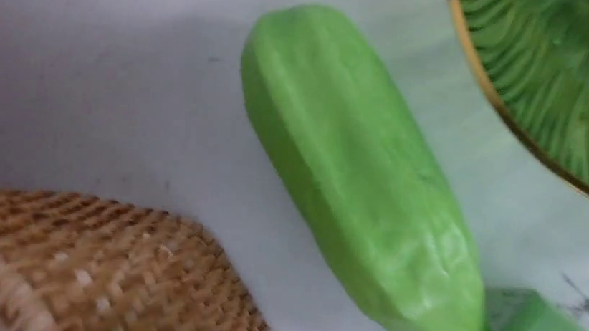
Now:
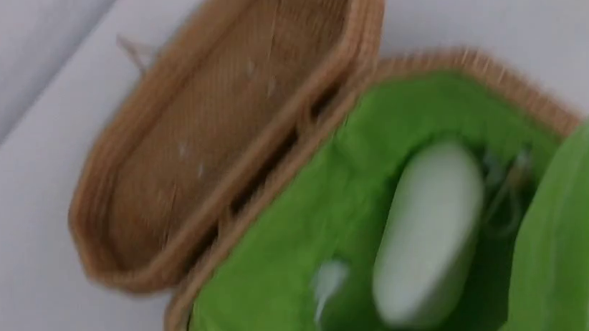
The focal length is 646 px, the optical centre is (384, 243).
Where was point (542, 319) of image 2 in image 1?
moved
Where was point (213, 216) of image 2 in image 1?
out of view
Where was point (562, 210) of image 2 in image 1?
moved
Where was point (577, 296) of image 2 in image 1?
moved
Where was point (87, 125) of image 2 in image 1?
out of view
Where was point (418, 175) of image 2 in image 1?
out of view
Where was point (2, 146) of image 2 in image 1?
out of view
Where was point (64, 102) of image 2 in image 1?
out of view
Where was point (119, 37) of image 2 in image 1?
out of view
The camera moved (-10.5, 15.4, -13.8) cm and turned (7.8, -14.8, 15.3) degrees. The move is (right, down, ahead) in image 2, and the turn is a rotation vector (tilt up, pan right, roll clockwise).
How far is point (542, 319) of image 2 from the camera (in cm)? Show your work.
Same point in image 1: it moved, so can't triangulate
Depth by eye ≈ 9.3 cm
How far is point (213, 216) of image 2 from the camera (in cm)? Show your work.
Same point in image 1: out of view, so can't triangulate
Depth by eye ≈ 33.7 cm
